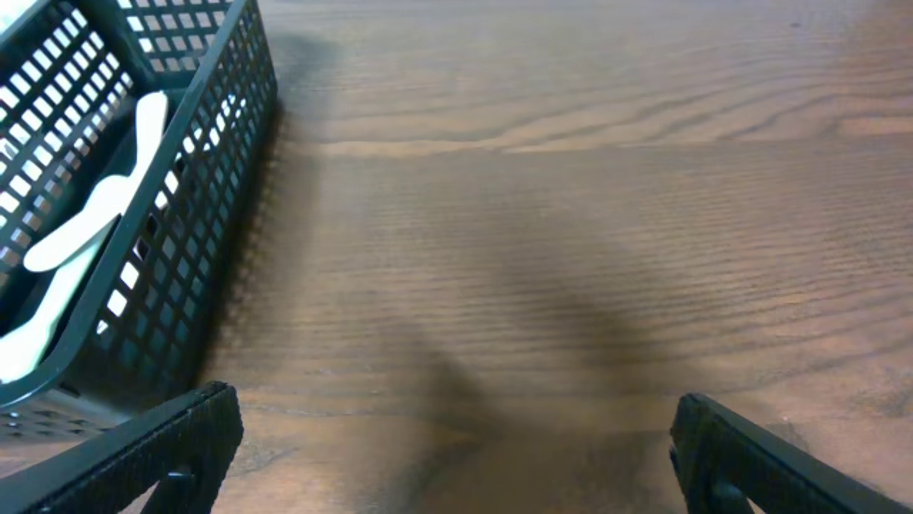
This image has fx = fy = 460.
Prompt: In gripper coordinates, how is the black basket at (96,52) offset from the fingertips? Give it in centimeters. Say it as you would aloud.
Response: Left twenty-four centimetres / up seven centimetres / forward twenty-seven centimetres.

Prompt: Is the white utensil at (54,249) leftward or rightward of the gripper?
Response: Left.

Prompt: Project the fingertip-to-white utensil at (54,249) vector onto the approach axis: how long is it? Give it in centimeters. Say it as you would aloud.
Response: Sixteen centimetres.

